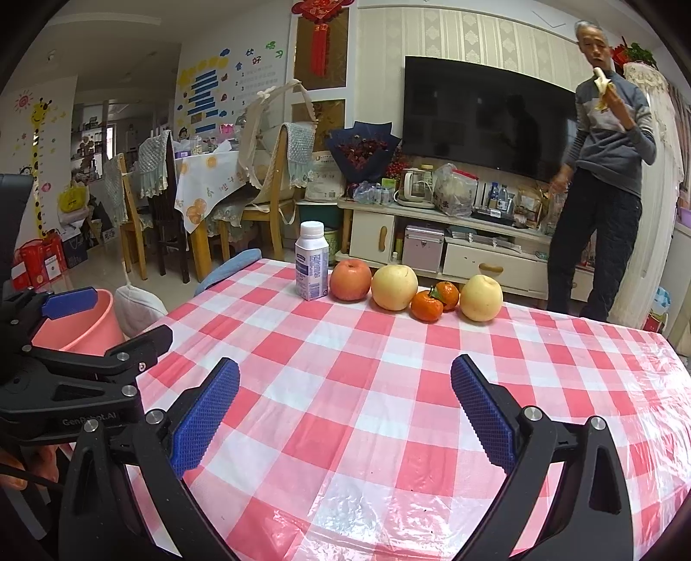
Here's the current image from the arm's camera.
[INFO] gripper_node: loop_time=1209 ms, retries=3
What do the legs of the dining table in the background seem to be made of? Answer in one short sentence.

They seem to be made of wood.

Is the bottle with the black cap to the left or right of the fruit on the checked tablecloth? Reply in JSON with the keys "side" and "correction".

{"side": "left", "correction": "The bottle's cap is white, not black."}

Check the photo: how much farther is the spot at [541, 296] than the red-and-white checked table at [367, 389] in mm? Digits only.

968

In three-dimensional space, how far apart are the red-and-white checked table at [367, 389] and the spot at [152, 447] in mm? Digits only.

270

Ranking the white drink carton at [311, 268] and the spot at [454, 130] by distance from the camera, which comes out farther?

spot at [454, 130]

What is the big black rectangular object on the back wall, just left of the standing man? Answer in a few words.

A flat-screen television

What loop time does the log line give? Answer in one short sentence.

The loop time is 1209 ms.

